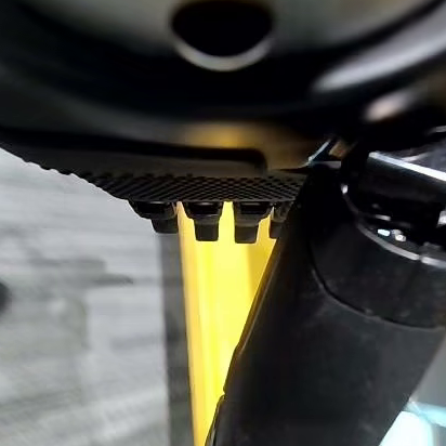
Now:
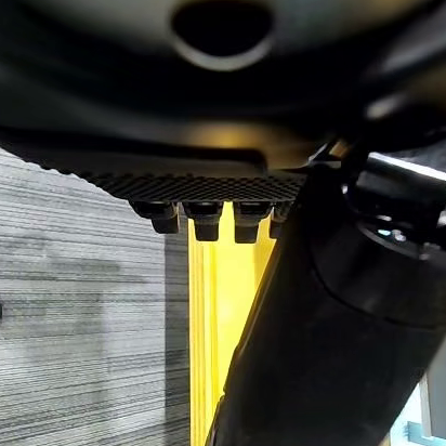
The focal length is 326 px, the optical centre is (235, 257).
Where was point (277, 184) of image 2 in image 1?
on the gripper
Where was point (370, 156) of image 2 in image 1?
on the gripper
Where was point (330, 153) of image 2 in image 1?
on the gripper
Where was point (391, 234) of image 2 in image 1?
on the gripper
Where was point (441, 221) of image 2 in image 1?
on the gripper
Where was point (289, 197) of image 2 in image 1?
on the gripper
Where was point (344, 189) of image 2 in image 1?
on the gripper
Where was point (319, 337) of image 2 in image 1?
on the gripper
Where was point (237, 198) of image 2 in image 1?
on the gripper
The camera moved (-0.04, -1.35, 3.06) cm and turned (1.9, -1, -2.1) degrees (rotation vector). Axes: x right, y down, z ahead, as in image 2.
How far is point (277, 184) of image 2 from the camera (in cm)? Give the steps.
Same point in image 1: it moves with the camera, so can't triangulate
Depth ≈ 7.4 cm
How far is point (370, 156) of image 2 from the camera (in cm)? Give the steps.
Same point in image 1: it moves with the camera, so can't triangulate
Depth ≈ 5.6 cm
